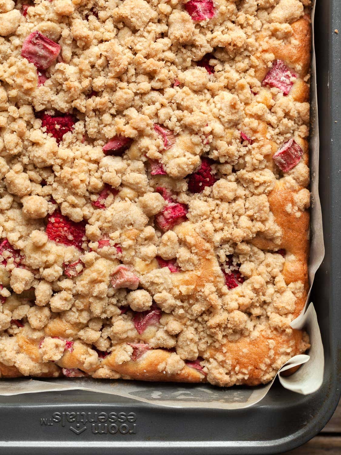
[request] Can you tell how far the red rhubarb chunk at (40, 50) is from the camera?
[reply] Roughly 42.0 centimetres
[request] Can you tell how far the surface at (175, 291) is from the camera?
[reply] Roughly 43.4 centimetres
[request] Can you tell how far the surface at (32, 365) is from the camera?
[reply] Roughly 43.9 centimetres
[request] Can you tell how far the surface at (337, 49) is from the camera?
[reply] Roughly 41.9 centimetres
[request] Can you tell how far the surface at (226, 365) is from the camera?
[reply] Roughly 44.2 centimetres
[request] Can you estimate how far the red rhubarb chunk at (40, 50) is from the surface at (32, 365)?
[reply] Roughly 17.6 centimetres
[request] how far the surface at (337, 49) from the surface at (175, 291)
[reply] Roughly 16.0 centimetres
